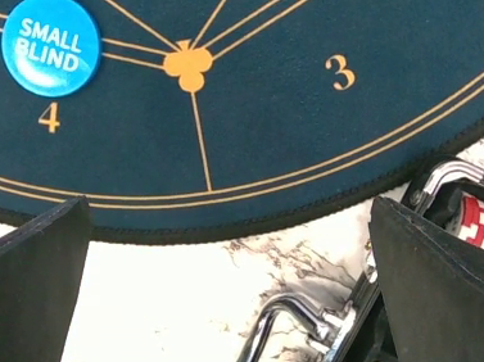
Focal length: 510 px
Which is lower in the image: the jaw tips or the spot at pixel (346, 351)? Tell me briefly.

In the image, the spot at pixel (346, 351) appears lower than the jaw tips.

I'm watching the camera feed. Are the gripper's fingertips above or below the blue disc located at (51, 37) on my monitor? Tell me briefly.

In the picture, the gripper's fingertips are below the blue disc located at (51, 37).

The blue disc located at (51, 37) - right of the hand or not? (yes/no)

no

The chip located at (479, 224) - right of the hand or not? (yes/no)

yes

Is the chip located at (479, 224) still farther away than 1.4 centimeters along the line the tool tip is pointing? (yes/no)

yes

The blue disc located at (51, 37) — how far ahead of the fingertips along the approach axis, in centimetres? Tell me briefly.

Still 11.8 centimeters.

